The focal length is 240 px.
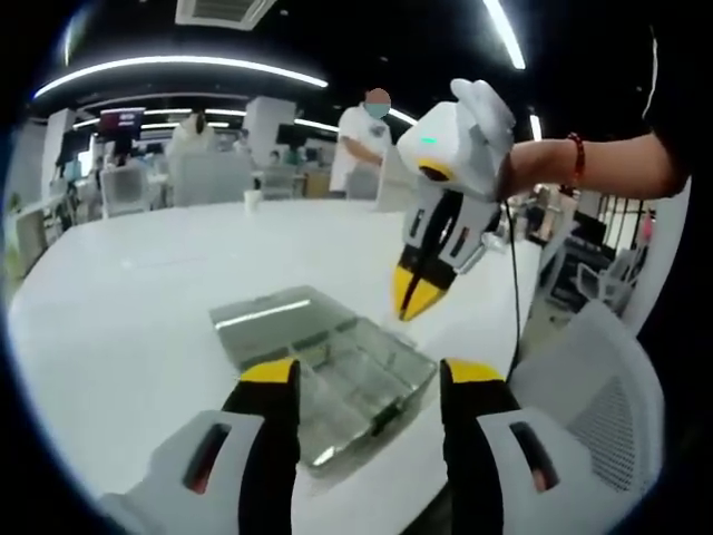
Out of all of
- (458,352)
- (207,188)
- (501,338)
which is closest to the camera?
(458,352)

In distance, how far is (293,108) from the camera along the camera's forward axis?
14.015 feet

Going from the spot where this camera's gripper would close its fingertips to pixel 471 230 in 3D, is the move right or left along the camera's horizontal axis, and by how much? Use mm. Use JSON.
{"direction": "right", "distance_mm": 87}

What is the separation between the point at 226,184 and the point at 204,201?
0.500ft

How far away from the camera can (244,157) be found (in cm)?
108.9

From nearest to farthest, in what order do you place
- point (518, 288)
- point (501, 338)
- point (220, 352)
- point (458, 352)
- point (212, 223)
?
1. point (220, 352)
2. point (458, 352)
3. point (501, 338)
4. point (518, 288)
5. point (212, 223)

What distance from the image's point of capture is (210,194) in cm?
100.9

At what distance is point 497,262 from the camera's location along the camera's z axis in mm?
764

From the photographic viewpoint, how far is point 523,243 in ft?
4.141

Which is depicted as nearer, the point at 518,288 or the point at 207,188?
the point at 518,288

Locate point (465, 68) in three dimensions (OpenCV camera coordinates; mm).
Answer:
(1459, -2817, 2412)

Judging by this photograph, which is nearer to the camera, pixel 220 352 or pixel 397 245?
pixel 220 352

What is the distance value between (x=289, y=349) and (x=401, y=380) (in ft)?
0.370

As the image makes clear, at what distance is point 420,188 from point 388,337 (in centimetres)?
16.5

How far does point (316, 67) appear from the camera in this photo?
3.089 meters

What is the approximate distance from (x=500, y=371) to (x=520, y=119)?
482.0 centimetres

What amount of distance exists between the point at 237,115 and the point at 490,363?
18.971ft

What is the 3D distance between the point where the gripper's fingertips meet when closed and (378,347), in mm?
160

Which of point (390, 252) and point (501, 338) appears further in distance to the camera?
point (390, 252)

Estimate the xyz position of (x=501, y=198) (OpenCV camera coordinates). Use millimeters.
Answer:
(112, -50, 168)

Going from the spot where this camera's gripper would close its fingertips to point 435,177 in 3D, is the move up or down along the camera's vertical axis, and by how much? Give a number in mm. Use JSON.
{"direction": "up", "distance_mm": 107}

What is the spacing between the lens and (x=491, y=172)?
0.135 metres

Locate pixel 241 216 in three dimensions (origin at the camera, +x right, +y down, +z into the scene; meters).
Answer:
(-0.458, -0.157, 0.774)

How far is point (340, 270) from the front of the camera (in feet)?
1.658

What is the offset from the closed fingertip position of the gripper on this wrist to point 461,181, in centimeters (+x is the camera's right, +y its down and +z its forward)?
(6.6, -10.3, 1.9)

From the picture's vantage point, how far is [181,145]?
1.459 metres

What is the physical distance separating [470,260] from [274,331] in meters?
0.231
